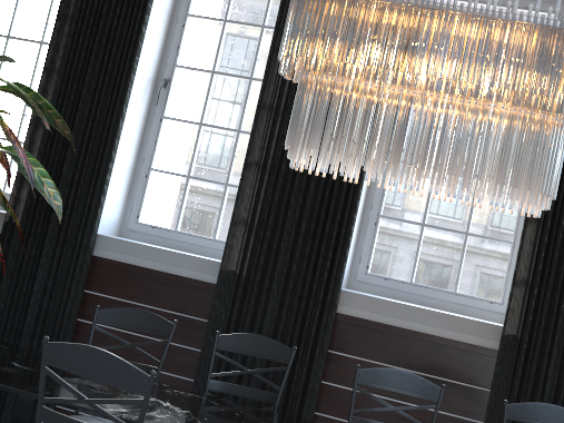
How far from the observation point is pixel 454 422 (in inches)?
210

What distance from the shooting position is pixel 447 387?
5354 millimetres

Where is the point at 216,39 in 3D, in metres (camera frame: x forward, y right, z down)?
(6.37, -0.42, -1.11)

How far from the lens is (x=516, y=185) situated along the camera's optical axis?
3437 millimetres

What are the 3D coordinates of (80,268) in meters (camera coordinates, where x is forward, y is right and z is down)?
(6.01, -1.20, 0.34)

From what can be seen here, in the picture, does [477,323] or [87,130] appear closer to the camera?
[477,323]

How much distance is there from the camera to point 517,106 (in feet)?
11.2

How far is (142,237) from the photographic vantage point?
20.9ft

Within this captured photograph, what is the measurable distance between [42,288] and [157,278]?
0.71 meters

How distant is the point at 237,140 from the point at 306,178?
770 millimetres

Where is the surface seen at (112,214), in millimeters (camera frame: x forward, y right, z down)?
(6283, -1057, 13)

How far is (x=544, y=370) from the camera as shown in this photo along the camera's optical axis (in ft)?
16.8

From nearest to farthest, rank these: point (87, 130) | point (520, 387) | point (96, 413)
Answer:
point (96, 413) < point (520, 387) < point (87, 130)

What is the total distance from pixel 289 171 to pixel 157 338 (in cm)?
126

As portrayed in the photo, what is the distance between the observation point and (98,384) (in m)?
4.00

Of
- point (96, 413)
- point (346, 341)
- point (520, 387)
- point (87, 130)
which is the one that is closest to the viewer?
point (96, 413)

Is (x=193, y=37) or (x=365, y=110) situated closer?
(x=365, y=110)

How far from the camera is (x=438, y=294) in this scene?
5740 mm

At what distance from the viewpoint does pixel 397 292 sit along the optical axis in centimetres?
583

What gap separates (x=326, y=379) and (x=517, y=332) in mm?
1100

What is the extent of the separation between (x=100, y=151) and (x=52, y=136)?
35 cm

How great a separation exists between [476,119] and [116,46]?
3168 millimetres
